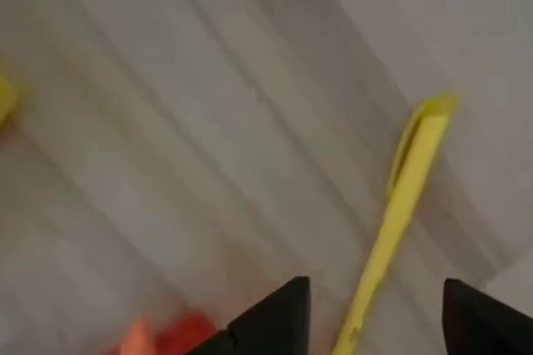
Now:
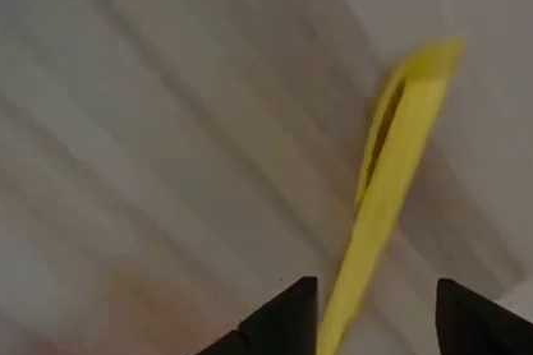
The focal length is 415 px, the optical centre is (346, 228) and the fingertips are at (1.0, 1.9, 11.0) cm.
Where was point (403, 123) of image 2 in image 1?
[418, 144]
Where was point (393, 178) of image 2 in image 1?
[410, 182]
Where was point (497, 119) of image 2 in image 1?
[488, 145]
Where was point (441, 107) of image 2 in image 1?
[445, 134]
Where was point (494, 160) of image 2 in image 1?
[486, 173]
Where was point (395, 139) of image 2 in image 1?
[413, 156]
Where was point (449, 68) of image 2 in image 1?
[450, 108]
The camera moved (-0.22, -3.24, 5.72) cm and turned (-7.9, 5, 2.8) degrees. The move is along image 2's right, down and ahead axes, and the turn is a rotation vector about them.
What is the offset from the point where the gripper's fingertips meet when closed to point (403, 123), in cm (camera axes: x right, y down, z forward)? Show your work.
Same point in image 1: (418, 144)
Lens distortion: small
Without the rotation = (418, 144) rotated by (7.9, -5, -2.8) degrees = (377, 81)
Parallax in y = 81 - 123 = -42 px
Pixels from centre = 81 - 228 = -147 px
Depth = (focal length · move down - pixels from centre · move ahead) / parallax = (415 · (-3.24) - (-147) · 5.72) / (-42) = (-1344.6 - (-840.84)) / (-42) = -503.76 / (-42) = 12.0 cm
Right of the camera = (x - centre x) · depth / focal length = (403 - 346) · 12.0 / 415 = 1.6 cm
Down from the camera = (y - centre y) · depth / focal length = (123 - 228) · 12.0 / 415 = -3.0 cm
From the fingertips = (right, down, depth) - fingertips = (1.6, -3.0, 12.0) - (1.0, 1.9, 11.0) = (0.6, -4.9, 1.0) cm
Is that point where the fingertips would close? no
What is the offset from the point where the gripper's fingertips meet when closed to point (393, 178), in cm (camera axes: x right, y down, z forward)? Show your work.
Same point in image 1: (410, 182)
Lens distortion: small
Without the rotation = (410, 182) rotated by (7.9, -5, -2.8) degrees = (371, 121)
Parallax in y = 121 - 178 = -57 px
Pixels from centre = 121 - 228 = -107 px
Depth = (focal length · move down - pixels from centre · move ahead) / parallax = (415 · (-3.24) - (-107) · 5.72) / (-57) = (-1344.6 - (-612.04)) / (-57) = -732.56 / (-57) = 12.9 cm
Right of the camera = (x - centre x) · depth / focal length = (393 - 346) · 12.9 / 415 = 1.5 cm
Down from the camera = (y - centre y) · depth / focal length = (178 - 228) · 12.9 / 415 = -1.6 cm
From the fingertips = (right, down, depth) - fingertips = (1.5, -1.6, 12.9) - (1.0, 1.9, 11.0) = (0.5, -3.5, 1.9) cm
Is that point where the fingertips would close? no
